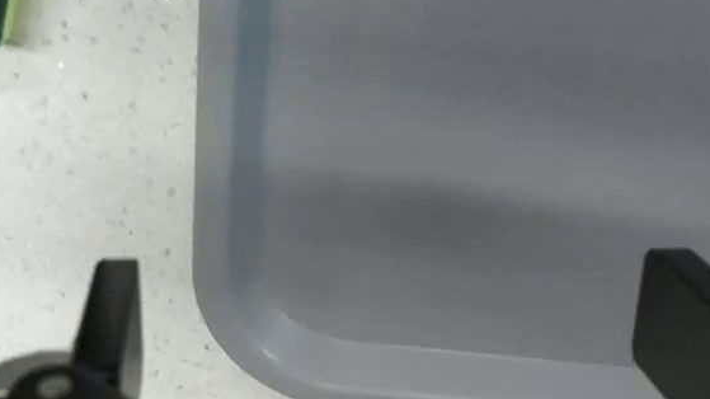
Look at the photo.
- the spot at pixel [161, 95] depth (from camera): 0.296 m
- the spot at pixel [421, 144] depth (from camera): 0.303 m
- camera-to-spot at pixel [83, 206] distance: 0.315 m
